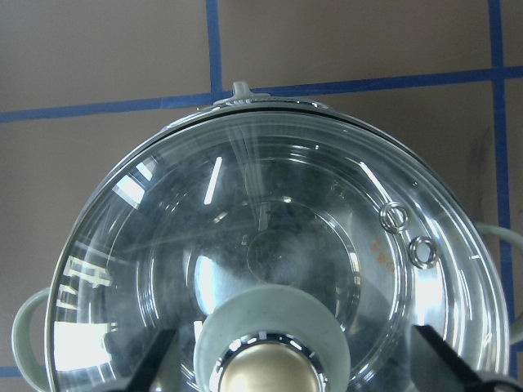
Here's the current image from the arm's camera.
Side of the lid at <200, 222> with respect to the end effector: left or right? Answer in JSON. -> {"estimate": "left"}
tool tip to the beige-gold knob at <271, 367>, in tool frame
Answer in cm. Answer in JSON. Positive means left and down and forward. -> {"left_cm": 1, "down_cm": 0, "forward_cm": -2}
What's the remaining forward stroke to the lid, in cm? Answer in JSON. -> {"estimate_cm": 6}
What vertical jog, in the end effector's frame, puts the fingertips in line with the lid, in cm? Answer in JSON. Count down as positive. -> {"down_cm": -4}
